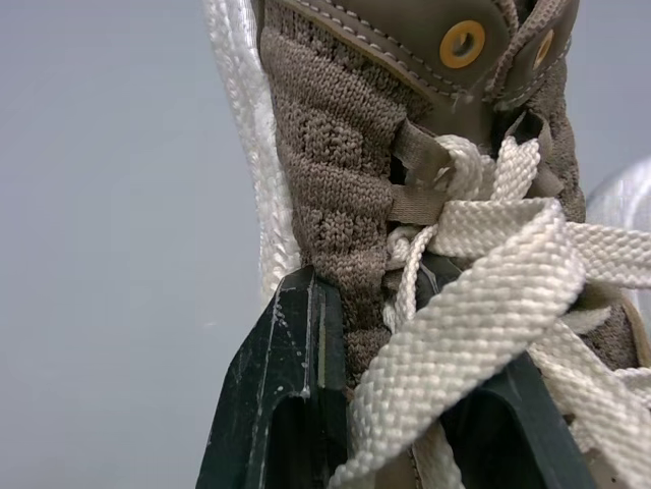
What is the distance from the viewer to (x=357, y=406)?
0.07 metres

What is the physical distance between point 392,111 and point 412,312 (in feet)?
0.13

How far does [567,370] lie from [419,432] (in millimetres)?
34

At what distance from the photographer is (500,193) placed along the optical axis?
0.09 metres

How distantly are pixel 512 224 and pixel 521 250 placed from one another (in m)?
0.01

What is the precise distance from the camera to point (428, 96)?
81mm

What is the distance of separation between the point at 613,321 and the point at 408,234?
64 millimetres

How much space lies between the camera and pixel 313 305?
0.243 feet

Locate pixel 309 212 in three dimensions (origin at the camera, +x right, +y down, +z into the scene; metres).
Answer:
(-0.004, -0.005, 0.082)

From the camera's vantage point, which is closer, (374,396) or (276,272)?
(374,396)

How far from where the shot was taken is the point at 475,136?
0.09m

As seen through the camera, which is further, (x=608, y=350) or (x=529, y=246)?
(x=608, y=350)

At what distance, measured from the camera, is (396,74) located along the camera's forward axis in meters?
0.08

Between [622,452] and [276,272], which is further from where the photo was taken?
[276,272]

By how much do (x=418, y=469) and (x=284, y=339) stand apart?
33 millimetres

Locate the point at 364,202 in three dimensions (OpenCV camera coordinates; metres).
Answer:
(0.007, -0.007, 0.079)

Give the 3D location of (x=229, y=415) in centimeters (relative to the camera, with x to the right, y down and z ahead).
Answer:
(-1.5, 2.7, 6.0)

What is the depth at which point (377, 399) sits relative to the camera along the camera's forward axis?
64 millimetres

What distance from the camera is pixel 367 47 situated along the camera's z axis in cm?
7.2

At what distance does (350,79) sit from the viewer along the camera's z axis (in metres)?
0.07

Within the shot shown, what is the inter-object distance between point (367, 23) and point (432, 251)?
46 mm
